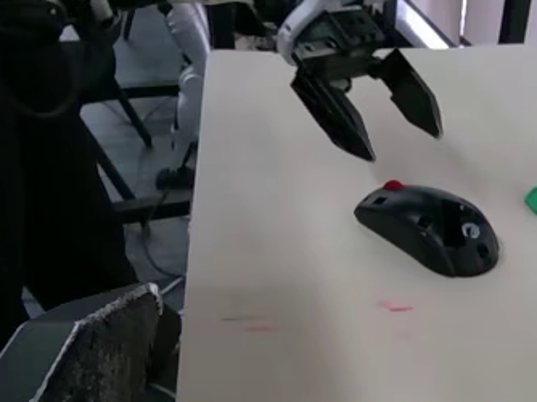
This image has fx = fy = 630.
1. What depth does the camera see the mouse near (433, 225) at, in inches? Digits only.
16.1
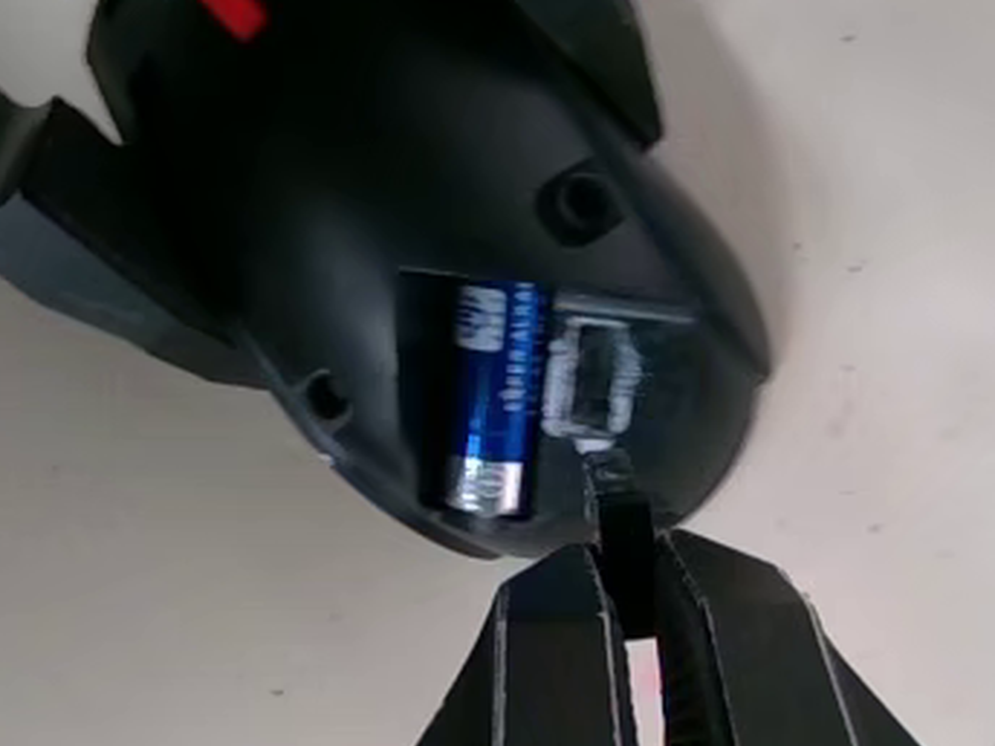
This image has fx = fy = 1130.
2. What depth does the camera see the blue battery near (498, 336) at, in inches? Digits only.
5.4
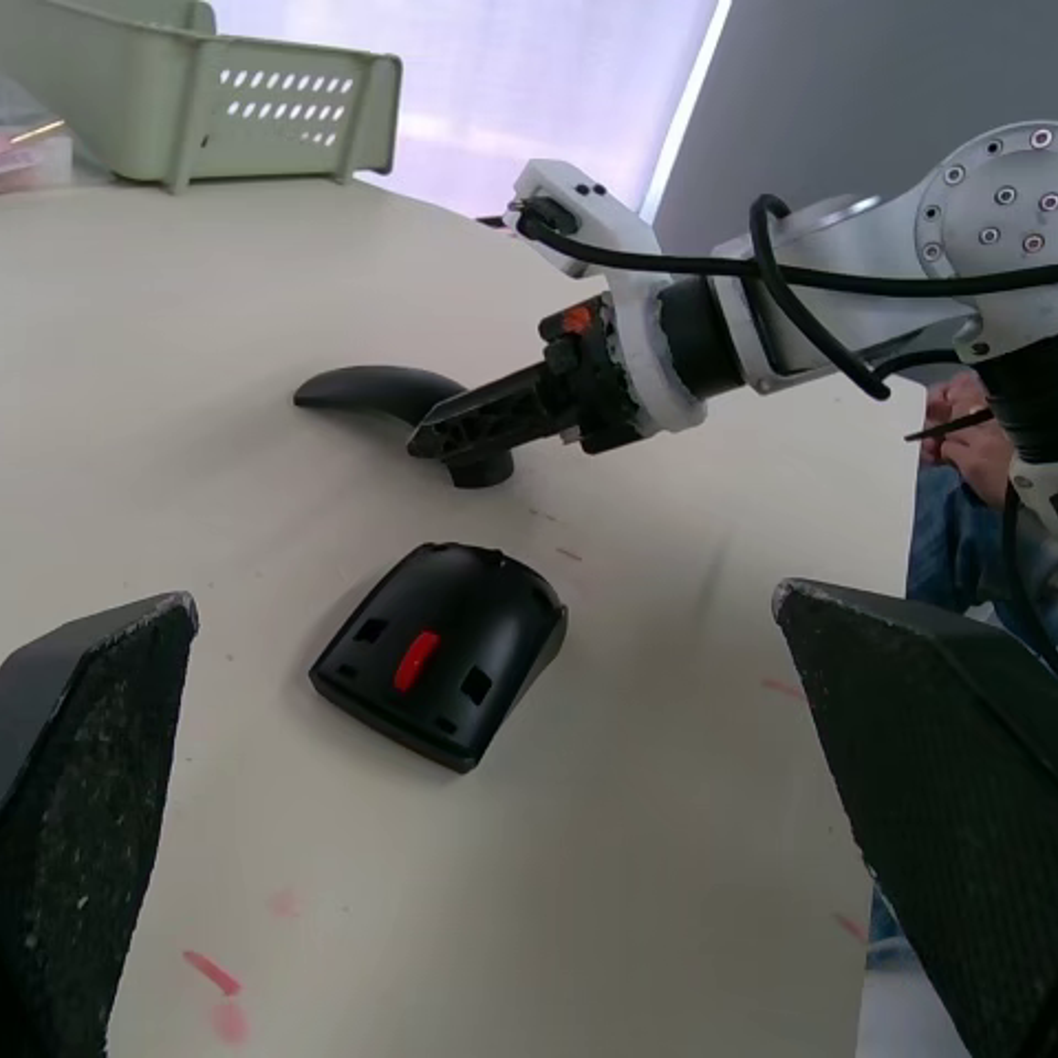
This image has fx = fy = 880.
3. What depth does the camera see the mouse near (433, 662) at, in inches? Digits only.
9.9
